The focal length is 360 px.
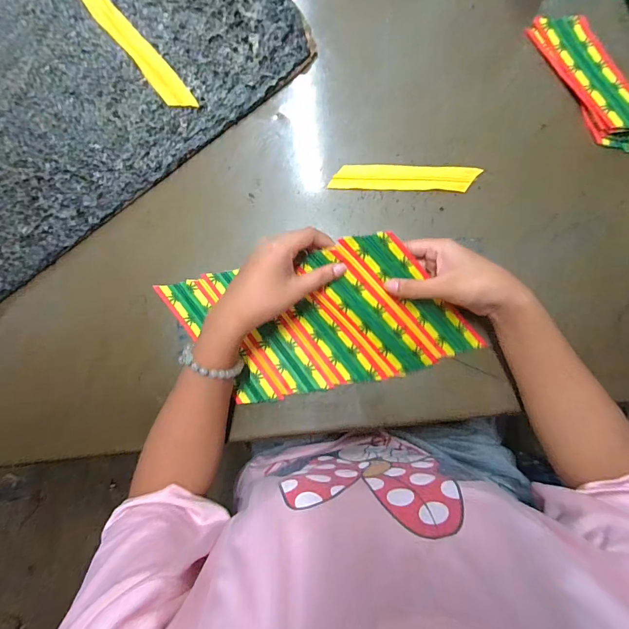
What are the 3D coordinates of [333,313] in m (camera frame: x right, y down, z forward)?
(0.021, -0.001, 0.399)

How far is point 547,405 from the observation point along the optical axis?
350mm

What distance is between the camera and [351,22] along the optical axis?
464mm

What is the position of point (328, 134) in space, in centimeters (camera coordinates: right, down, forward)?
(1.7, -22.4, 45.0)

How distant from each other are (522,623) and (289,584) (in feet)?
0.44

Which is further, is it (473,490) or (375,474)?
(375,474)

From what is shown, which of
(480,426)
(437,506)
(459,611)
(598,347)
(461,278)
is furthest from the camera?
(480,426)

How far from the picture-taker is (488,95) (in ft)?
1.50

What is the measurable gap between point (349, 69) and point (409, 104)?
0.09 m

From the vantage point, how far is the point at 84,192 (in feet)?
1.43

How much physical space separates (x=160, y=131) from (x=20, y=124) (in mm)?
153

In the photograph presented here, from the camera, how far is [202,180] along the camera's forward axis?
0.45 meters

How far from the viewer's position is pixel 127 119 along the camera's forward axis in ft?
1.42

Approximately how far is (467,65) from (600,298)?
0.33 meters

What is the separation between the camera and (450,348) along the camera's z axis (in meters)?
0.40

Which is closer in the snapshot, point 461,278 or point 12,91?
point 461,278

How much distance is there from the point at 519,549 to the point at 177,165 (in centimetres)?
51.2

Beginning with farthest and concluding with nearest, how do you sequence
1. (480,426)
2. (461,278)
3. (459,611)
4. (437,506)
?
(480,426) > (461,278) > (437,506) > (459,611)

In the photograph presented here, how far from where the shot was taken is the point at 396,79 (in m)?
0.46

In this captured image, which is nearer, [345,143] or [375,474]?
[375,474]

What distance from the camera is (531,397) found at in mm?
361

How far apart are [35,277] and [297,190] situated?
1.124 feet

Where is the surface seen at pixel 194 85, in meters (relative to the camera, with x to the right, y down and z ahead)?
(-0.146, -0.279, 0.441)
